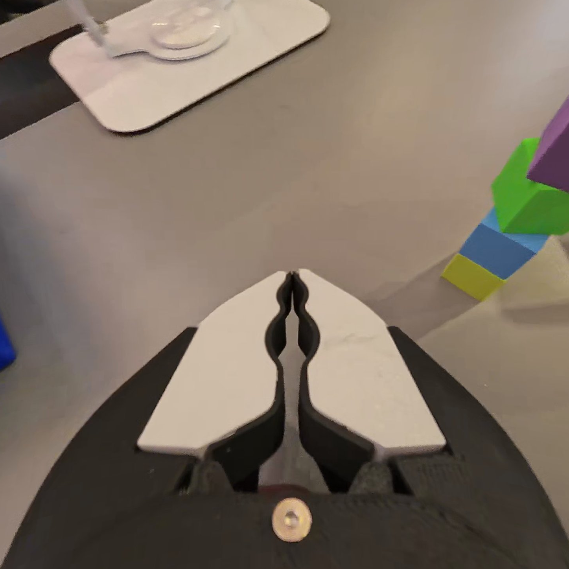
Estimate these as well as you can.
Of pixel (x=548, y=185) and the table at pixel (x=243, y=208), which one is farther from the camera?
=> the table at pixel (x=243, y=208)
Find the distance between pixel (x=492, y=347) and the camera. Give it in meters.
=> The depth is 0.157 meters.
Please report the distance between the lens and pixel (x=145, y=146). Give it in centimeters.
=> 25.1 centimeters.
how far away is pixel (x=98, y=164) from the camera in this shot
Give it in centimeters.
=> The depth is 24.7 centimeters.
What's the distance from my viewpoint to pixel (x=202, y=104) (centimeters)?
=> I'd say 26.8 centimeters.
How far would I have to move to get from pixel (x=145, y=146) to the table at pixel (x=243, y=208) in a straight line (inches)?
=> Around 4.0 inches.
